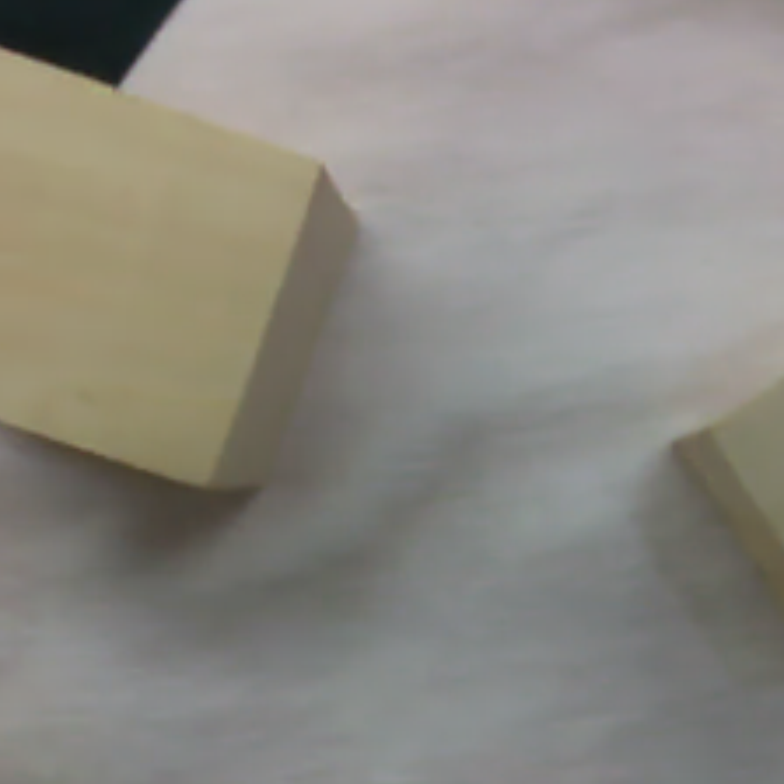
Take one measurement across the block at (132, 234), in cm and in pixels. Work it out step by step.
Actual size ≈ 5.8 cm
Edges: (60, 444), (174, 113)
Size in the image = √((174 − 60)² + (444 − 113)²) = 350 px
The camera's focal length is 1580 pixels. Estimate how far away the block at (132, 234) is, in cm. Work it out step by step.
Depth = focal length × actual size ÷ size in the image = 1580 × 5.8 ÷ 350 = 26.2 cm
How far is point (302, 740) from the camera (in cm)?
32.2
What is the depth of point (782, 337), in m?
0.319
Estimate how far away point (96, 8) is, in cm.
31.8
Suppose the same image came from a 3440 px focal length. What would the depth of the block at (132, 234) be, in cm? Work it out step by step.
Depth = focal length × actual size ÷ size in the image = 3440 × 5.8 ÷ 350 = 57.0 cm
